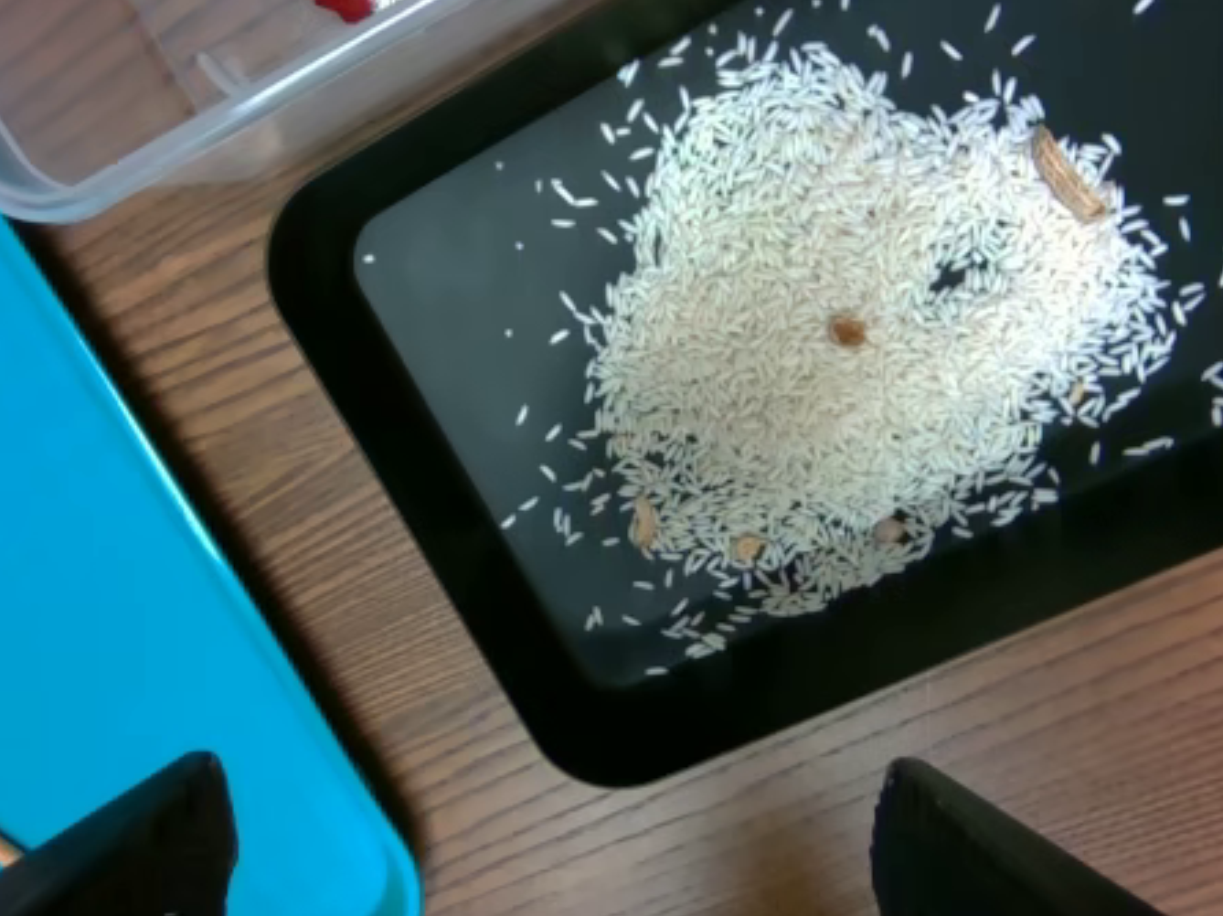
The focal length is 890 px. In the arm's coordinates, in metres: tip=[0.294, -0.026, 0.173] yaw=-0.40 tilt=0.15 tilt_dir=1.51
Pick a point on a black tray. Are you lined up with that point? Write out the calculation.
Black tray: pixel (407, 278)
Going straight down, the gripper lands at: (582, 425)
Offset right in the image ≈ -0.052 m
Offset up in the image ≈ 0.043 m
Image right, in the arm's axes = (cos(yaw), sin(yaw)) = (cos(-0.40), sin(-0.40)) = (0.921, -0.389)
Image up, in the arm's axes = (-sin(yaw), cos(yaw)) = (0.389, 0.921)
Move = offset right · image right + offset up · image up = -0.052 · (0.921, -0.389) + 0.043 · (0.389, 0.921) = (-0.031, 0.060) m
New position = tip + move = (0.294, -0.026) + (-0.031, 0.060) = (0.263, 0.034) m
Distance to move = √((-0.031)² + 0.060²) = 0.068 m
Lined up (within 0.02 m)? 0.068 ≥ 0.02, so no
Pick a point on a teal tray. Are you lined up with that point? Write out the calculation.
Teal tray: pixel (58, 656)
Going straight down, the gripper lands at: (582, 425)
Offset right in the image ≈ -0.178 m
Offset up in the image ≈ -0.084 m
Image right, in the arm's axes = (cos(yaw), sin(yaw)) = (cos(-0.40), sin(-0.40)) = (0.921, -0.389)
Image up, in the arm's axes = (-sin(yaw), cos(yaw)) = (0.389, 0.921)
Move = offset right · image right + offset up · image up = -0.178 · (0.921, -0.389) + (-0.084) · (0.389, 0.921) = (-0.197, -0.008) m
New position = tip + move = (0.294, -0.026) + (-0.197, -0.008) = (0.097, -0.034) m
Distance to move = √((-0.197)² + (-0.008)²) = 0.197 m
Lined up (within 0.02 m)? 0.197 ≥ 0.02, so no
